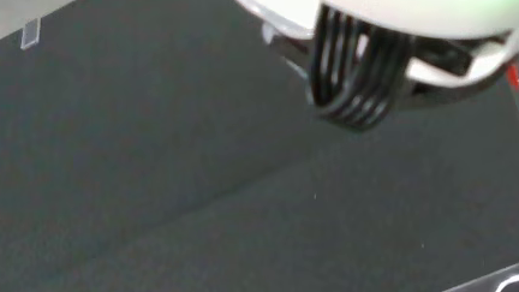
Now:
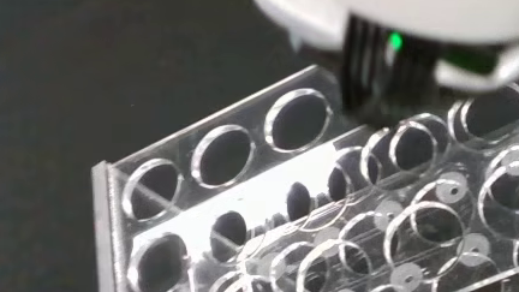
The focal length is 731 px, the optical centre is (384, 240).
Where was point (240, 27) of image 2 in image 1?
[328, 241]
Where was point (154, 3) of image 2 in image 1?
[257, 214]
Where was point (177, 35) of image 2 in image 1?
[276, 242]
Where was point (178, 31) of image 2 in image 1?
[277, 239]
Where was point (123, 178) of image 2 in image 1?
out of view
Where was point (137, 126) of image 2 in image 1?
out of view
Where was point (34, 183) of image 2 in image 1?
out of view
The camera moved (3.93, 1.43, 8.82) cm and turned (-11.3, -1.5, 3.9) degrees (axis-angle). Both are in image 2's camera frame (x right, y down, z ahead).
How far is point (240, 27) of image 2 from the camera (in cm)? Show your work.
Same point in image 1: (328, 241)
Lens distortion: small
Corrected for the turn = (328, 241) rotated by (11.3, 1.5, -3.9) degrees = (342, 98)
Parallax in x = 342 − 240 = 102 px
Pixels from centre = 342 − 384 = -42 px
Depth = (focal length × move right − pixels from centre × move ahead) / parallax = (731 × 3.93 − (-42) × 8.82) / 102 = (2872.83 − (-370.44)) / 102 = 3243.27 / 102 = 31.8 cm
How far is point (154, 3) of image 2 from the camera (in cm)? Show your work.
Same point in image 1: (257, 214)
Lens distortion: small
Corrected for the turn = (257, 214) rotated by (11.3, 1.5, -3.9) degrees = (267, 76)
Parallax in x = 267 − 154 = 113 px
Pixels from centre = 267 − 384 = -117 px
Depth = (focal length × move right − pixels from centre × move ahead) / parallax = (731 × 3.93 − (-117) × 8.82) / 113 = (2872.83 − (-1031.94)) / 113 = 3904.77 / 113 = 34.6 cm
